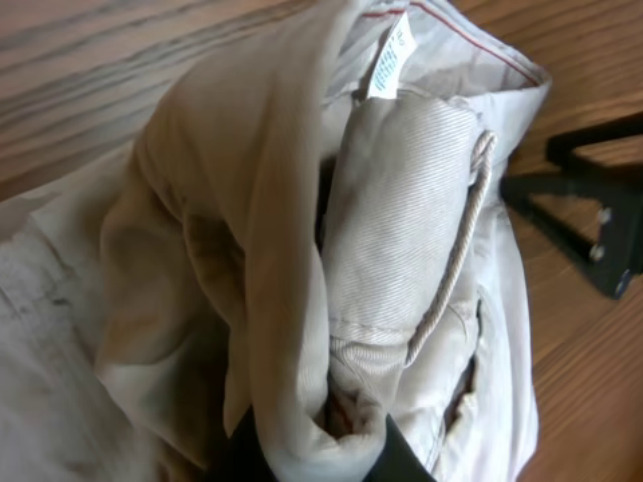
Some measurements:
Measured from the camera, point column 90, row 308 sits behind point column 371, row 446 by 98 millimetres.
From where the picture was taken, point column 623, row 268 is about 197 millimetres away.
The distance between the lens and point column 610, row 247 is 201 millimetres.
Point column 22, row 216 has a depth from the camera of 156 millimetres.
Judging by eye, point column 618, row 257 is 199 millimetres from the camera.
The distance between the lens and point column 23, row 34 is 160 millimetres.
Going straight from point column 22, row 216 to point column 371, row 446 covers 154 millimetres.
